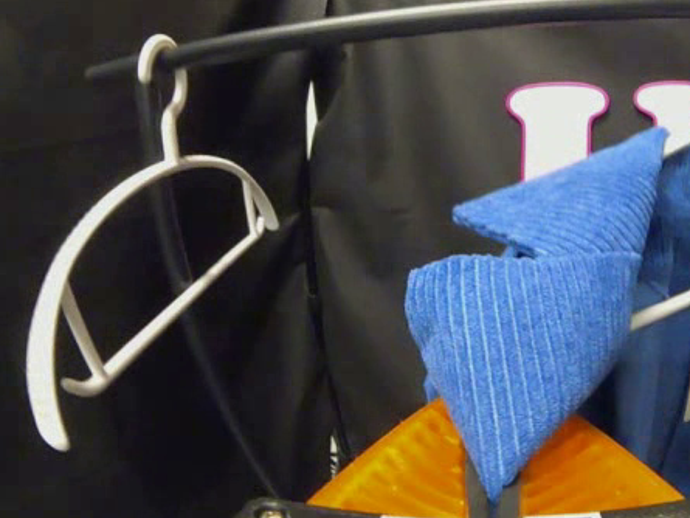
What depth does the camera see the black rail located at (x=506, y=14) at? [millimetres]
206 millimetres.
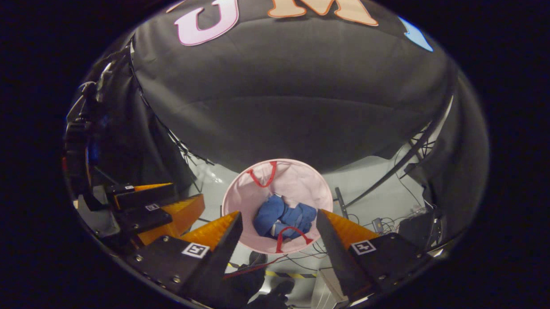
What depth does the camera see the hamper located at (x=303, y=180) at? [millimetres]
617 millimetres.
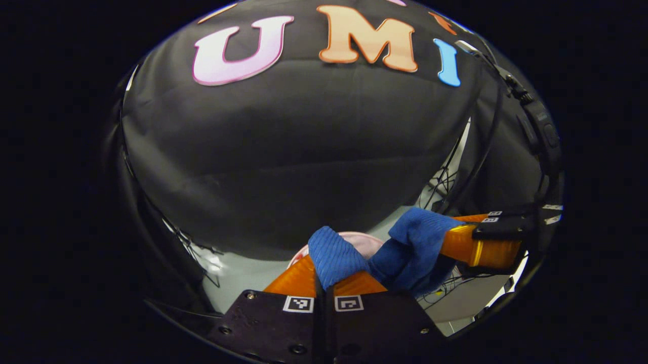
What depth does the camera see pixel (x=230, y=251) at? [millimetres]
663 millimetres.
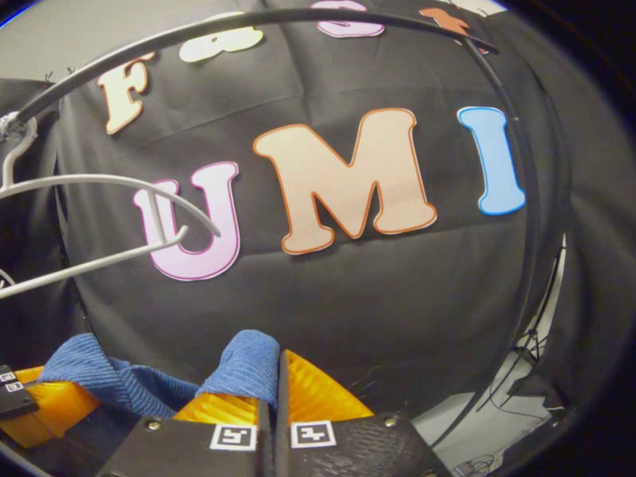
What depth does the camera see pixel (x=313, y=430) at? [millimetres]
61 millimetres.
